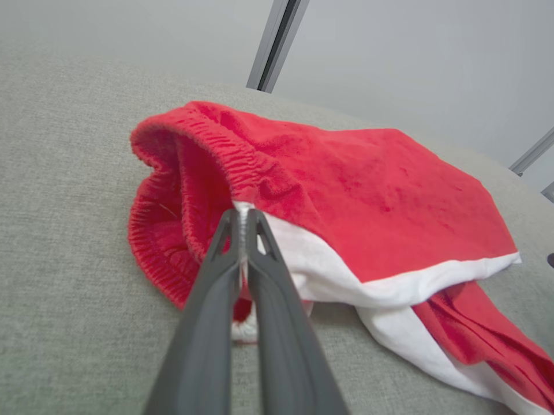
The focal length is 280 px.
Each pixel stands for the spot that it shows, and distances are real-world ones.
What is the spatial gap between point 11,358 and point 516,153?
1.357 meters

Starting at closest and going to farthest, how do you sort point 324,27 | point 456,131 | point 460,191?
point 460,191
point 324,27
point 456,131

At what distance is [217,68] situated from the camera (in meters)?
0.624

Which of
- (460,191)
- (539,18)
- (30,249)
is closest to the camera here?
(30,249)

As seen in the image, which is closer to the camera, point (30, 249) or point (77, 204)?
point (30, 249)

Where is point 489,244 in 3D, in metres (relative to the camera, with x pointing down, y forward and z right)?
(0.028, 0.227, 0.160)

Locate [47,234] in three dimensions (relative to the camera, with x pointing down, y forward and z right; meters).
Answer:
(0.014, 0.128, -0.112)

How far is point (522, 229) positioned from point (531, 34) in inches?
27.83

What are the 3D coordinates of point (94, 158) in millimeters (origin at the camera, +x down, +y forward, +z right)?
(-32, 172, -118)

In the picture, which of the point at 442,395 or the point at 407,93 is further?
the point at 407,93

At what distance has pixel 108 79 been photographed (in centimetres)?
25.4

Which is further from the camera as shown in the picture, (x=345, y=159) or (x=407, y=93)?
(x=407, y=93)

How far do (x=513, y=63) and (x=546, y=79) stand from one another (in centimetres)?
15.6

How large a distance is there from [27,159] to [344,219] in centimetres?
19.0

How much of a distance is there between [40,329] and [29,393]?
0.075 feet

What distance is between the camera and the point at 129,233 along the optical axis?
13.2cm

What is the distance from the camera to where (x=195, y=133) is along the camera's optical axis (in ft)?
0.350

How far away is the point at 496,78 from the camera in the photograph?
0.805m

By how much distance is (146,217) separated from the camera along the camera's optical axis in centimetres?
13.4

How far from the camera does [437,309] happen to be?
0.577ft

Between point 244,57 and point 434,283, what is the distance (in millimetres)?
615

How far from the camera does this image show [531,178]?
42.25 inches

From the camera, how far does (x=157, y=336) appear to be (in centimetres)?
12.0
